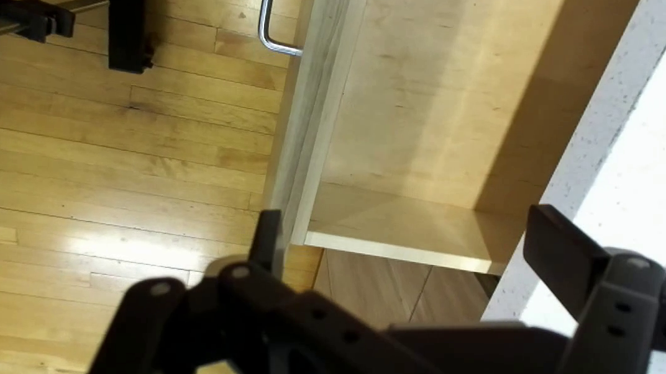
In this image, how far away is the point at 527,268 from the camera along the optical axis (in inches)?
12.29

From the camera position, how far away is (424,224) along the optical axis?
0.420 meters

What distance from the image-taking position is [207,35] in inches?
42.47

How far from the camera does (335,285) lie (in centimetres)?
95.3

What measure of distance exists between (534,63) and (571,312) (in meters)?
0.305

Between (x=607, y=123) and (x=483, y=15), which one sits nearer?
(x=607, y=123)

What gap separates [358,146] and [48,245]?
1244mm

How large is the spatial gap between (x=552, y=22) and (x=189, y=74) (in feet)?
3.033

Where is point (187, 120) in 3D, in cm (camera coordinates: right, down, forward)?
(-37.6, -17.3, 116.8)

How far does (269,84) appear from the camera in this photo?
1.138m

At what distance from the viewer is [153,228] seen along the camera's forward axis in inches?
51.70

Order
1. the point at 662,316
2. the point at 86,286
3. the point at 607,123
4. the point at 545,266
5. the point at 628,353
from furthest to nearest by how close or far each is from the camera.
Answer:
the point at 86,286
the point at 607,123
the point at 545,266
the point at 662,316
the point at 628,353

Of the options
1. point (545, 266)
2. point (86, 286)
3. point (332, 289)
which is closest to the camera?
point (545, 266)

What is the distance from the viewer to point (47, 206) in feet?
4.085

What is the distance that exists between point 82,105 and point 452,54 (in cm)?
104.8

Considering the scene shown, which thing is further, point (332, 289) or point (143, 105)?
point (143, 105)

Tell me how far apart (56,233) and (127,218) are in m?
0.210

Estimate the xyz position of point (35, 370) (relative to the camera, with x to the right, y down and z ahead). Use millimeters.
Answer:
(-1002, 619, 1513)

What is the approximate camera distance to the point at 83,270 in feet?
4.451

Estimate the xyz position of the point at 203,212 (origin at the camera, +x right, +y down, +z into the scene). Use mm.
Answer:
(-373, 73, 1301)

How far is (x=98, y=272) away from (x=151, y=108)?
56.7cm

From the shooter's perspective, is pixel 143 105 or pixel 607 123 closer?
pixel 607 123

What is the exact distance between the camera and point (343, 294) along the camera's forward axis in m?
0.872
